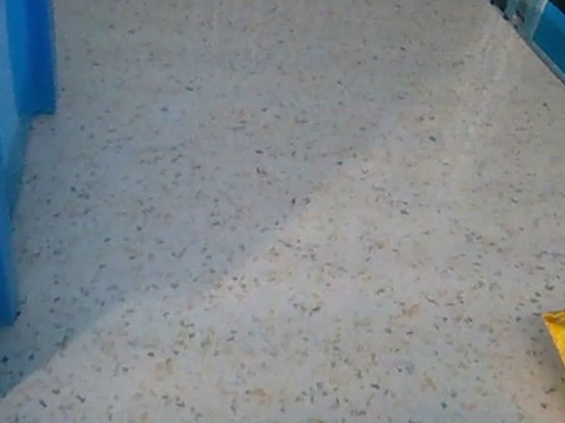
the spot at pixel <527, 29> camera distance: 0.587 m
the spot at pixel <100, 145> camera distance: 0.318 m
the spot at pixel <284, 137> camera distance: 0.345 m
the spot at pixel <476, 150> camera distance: 0.362 m
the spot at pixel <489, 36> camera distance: 0.480 m
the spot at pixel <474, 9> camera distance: 0.516 m
